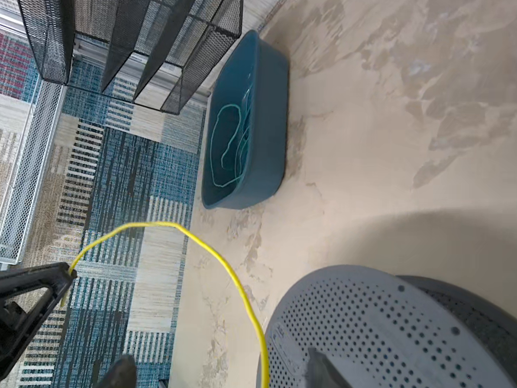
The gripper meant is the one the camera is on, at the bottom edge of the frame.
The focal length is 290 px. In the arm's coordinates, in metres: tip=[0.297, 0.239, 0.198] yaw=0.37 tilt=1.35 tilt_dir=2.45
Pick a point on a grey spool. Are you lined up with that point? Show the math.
Grey spool: at (448, 378)
Spot straight below the gripper: (439, 379)
Offset right in the picture ≈ 0.004 m
Offset up in the picture ≈ 0.000 m
Picture right, in the arm's axes = (cos(yaw), sin(yaw)) = (cos(0.37), sin(0.37)) = (0.932, 0.362)
Picture up, in the arm's axes = (-sin(yaw), cos(yaw)) = (-0.362, 0.932)
Move = offset right × picture right + offset up × picture up = 0.004 × (0.932, 0.362) + 0.000 × (-0.362, 0.932) = (0.004, 0.001) m
New position = tip + move = (0.297, 0.239) + (0.004, 0.001) = (0.301, 0.240) m
Distance to move = √(0.004² + 0.001²) = 0.004 m
Lined up (within 0.02 m)? 0.004 < 0.02, so yes
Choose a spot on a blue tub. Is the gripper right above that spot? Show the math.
Blue tub: at (255, 159)
Spot straight below the gripper: (439, 379)
Offset right in the picture ≈ -0.137 m
Offset up in the picture ≈ 0.230 m
Picture right, in the arm's axes = (cos(yaw), sin(yaw)) = (cos(0.37), sin(0.37)) = (0.932, 0.362)
Picture up, in the arm's axes = (-sin(yaw), cos(yaw)) = (-0.362, 0.932)
Move = offset right × picture right + offset up × picture up = -0.137 × (0.932, 0.362) + 0.230 × (-0.362, 0.932) = (-0.211, 0.165) m
New position = tip + move = (0.297, 0.239) + (-0.211, 0.165) = (0.086, 0.404) m
Distance to move = √((-0.211)² + 0.165²) = 0.268 m
Lined up (within 0.02 m)? 0.268 ≥ 0.02, so no
